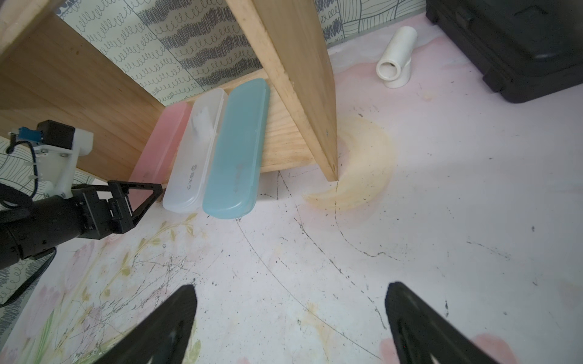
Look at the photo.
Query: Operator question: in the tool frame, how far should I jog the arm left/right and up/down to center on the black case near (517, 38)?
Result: right by 23.0 centimeters and up by 11.4 centimeters
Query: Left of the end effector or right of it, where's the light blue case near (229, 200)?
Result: left
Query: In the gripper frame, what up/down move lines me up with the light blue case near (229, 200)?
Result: down by 4.6 centimeters
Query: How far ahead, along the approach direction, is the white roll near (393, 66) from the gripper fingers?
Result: 25.9 centimeters
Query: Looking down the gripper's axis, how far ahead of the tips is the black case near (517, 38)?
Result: 18.3 centimeters
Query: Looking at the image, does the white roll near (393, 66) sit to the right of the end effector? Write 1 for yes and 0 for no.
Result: 1
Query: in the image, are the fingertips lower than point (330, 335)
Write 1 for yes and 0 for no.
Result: 0
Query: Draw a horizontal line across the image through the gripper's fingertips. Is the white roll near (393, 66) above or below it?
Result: above
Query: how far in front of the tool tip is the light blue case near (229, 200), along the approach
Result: 14.9 centimeters
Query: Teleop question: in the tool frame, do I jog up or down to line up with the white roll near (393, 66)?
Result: up
